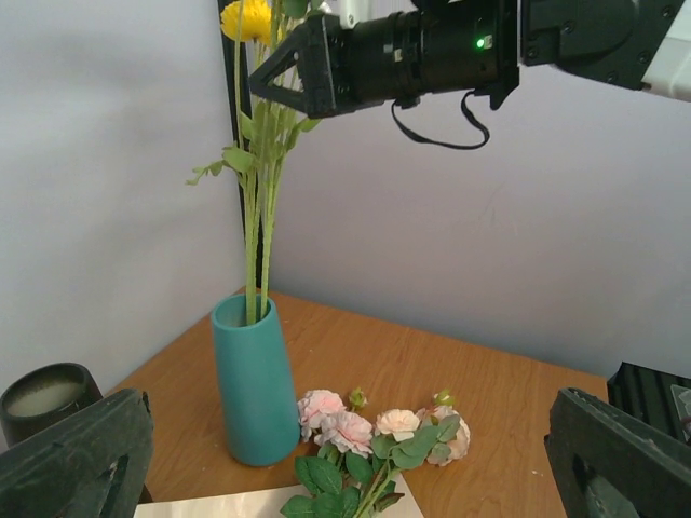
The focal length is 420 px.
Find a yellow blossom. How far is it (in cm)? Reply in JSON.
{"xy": [255, 27], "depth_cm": 42.7}
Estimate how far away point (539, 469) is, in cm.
52.8
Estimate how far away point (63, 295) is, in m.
0.568
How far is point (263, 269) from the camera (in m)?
0.473
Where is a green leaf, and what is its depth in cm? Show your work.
Position in the image: (358, 466)
Endpoints: (345, 454), (369, 478)
Span in the image = sqrt((369 - 345)^2 + (478 - 454)^2) = 34 px
Physical span: about 3.9 cm
Depth = focal length * physical span / span in the image = 420 * 3.9 / 34 = 48.2 cm
